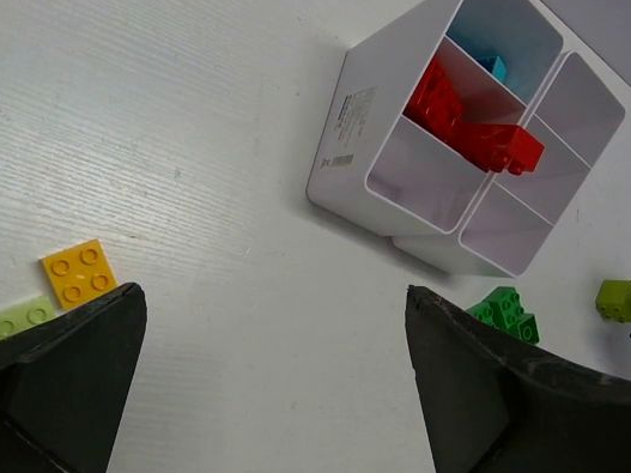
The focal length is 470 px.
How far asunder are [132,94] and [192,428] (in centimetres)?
22.4

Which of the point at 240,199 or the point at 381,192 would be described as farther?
the point at 381,192

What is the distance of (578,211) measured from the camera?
606 millimetres

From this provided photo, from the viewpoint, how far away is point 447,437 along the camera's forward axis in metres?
0.11

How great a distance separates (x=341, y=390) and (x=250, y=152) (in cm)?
20.2

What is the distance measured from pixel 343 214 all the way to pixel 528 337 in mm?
259

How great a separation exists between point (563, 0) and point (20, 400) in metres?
0.68

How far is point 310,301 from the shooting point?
1.208 feet

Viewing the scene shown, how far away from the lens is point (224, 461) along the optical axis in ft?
1.05

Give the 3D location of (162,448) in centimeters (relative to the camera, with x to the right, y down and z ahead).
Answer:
(-9.9, 13.7, 29.6)

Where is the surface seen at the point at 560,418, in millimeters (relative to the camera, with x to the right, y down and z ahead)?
(33, 25, 64)

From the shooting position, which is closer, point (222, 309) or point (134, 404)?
point (134, 404)

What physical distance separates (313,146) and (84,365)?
11.65 inches

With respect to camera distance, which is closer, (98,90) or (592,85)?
(98,90)

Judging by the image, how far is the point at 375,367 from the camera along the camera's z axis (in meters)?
0.40

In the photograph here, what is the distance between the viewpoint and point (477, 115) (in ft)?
1.20

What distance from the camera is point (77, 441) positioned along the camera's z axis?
0.327 feet

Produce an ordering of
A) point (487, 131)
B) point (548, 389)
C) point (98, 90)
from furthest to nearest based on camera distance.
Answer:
point (487, 131), point (98, 90), point (548, 389)

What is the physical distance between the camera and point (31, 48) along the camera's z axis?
0.871ft

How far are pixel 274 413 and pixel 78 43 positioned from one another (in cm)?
28.2

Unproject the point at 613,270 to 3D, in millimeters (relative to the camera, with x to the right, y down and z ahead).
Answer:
(402, 45, 650)

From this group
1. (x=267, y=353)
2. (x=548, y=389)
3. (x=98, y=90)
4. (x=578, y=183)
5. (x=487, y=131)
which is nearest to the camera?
(x=548, y=389)

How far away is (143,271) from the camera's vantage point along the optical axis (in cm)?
29.6
